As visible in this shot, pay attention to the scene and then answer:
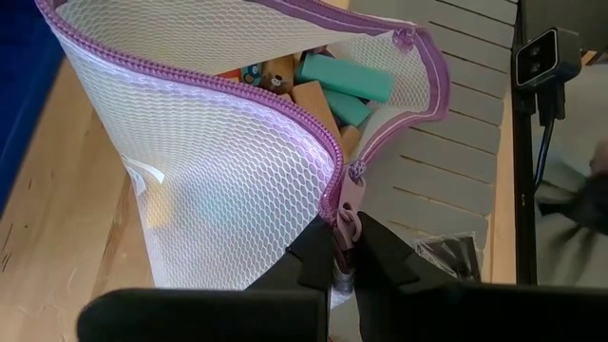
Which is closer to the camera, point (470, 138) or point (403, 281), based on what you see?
point (403, 281)

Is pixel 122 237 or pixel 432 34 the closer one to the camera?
pixel 122 237

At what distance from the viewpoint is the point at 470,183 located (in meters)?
0.306

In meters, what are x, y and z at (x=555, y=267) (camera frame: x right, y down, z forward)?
(0.243, 0.091, 0.297)

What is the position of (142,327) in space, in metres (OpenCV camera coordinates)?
(-0.019, 0.018, 0.036)

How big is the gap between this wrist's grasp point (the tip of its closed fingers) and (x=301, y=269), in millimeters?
46

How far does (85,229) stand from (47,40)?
0.573 feet

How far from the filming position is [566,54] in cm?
28.8

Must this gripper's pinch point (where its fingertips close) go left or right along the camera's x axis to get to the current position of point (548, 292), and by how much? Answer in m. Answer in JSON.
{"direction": "right", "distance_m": 0.018}

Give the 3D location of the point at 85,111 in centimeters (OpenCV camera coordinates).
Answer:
(-19.9, -5.6, 27.4)

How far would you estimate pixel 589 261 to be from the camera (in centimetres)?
30.3

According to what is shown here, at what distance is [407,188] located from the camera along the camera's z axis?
0.973 ft

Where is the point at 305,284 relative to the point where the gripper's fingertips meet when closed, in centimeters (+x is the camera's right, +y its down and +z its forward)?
(-1.0, 0.2, -5.1)

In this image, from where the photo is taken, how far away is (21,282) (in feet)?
0.783

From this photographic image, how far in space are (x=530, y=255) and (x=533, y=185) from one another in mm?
71

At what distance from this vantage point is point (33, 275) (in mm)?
240

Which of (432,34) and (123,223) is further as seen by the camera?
(432,34)

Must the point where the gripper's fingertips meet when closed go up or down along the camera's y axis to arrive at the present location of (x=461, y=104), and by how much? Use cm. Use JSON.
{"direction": "up", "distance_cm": 9.2}

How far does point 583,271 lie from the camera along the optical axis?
0.985 ft

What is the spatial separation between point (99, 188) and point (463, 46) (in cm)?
39.4

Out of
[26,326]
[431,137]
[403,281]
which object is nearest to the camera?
[403,281]

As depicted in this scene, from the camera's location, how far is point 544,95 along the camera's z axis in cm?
31.2

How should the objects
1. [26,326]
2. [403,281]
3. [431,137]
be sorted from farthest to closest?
[431,137] → [26,326] → [403,281]

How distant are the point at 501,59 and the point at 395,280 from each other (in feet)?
1.242

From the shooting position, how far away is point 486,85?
0.334 m

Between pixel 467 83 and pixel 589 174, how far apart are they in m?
0.157
